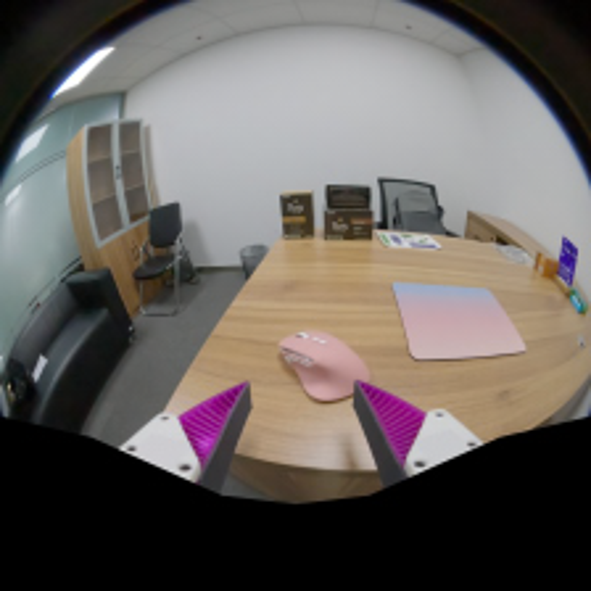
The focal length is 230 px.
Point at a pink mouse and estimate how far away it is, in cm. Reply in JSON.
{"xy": [325, 365], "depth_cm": 24.3}
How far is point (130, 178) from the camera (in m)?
1.474
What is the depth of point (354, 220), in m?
0.642
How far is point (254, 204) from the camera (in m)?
1.847
